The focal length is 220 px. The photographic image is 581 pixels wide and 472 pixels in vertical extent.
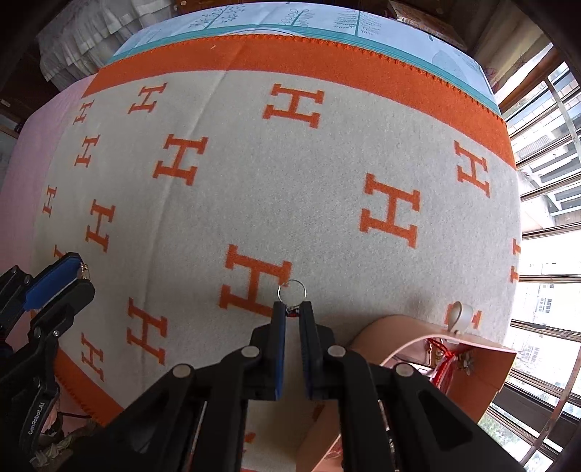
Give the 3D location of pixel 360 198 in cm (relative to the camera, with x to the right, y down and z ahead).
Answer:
(4.9, -3.7, 15.0)

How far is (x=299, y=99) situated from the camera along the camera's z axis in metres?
0.157

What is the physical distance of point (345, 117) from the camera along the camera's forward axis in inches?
6.07

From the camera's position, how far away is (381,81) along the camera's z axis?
0.512 feet

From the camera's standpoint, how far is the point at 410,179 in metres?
0.149

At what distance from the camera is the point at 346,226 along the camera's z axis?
0.149 meters

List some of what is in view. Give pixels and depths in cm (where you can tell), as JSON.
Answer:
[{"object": "white clasp", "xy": [459, 315], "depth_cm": 11.0}, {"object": "ring", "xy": [292, 291]}]

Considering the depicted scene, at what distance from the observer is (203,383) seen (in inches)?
2.55

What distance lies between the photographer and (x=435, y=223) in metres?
0.146

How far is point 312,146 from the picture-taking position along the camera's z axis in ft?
0.504

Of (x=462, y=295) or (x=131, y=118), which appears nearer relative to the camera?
(x=462, y=295)

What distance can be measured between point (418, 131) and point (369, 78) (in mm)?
71

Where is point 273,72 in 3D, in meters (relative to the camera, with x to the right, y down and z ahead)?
(-0.016, -0.169, 0.161)

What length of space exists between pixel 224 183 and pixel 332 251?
9.2 centimetres

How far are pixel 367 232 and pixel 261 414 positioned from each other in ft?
0.535

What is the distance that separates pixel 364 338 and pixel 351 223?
0.078m
